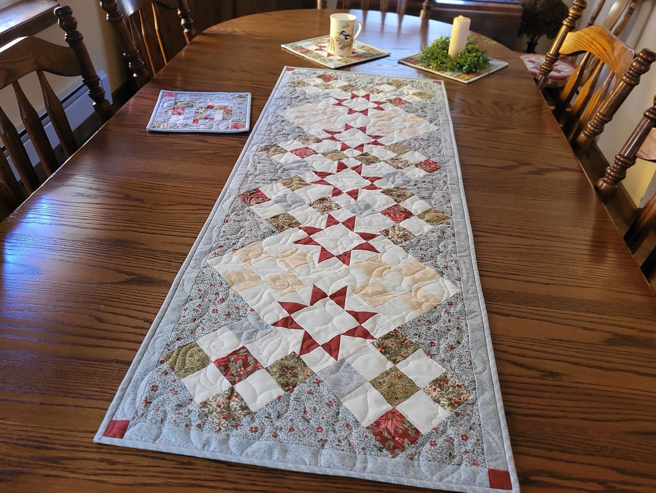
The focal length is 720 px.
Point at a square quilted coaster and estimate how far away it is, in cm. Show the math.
Position in the image: (201, 113)
Endpoints: (152, 114), (249, 111)
Size in pixels = √((249 − 152)² + (114 − 111)²) = 97 px
True size ≈ 22.8 cm
Depth = focal length × true size ÷ size in pixels = 720 × 22.8 ÷ 97 = 169.2 cm
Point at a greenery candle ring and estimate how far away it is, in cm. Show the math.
Position in the image: (457, 62)
Endpoints: (419, 53), (489, 60)
Size in pixels = √((489 − 419)² + (60 − 53)²) = 70 px
True size ≈ 19.6 cm
Depth = focal length × true size ÷ size in pixels = 720 × 19.6 ÷ 70 = 201.6 cm
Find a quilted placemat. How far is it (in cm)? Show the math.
Position in the image: (454, 74)
Endpoints: (399, 62), (506, 66)
Size in pixels = √((506 − 399)² + (66 − 62)²) = 107 px
True size ≈ 30.0 cm
Depth = focal length × true size ÷ size in pixels = 720 × 30.0 ÷ 107 = 201.9 cm
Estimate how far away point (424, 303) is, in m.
1.219
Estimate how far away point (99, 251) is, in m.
1.268
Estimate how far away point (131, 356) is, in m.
1.106
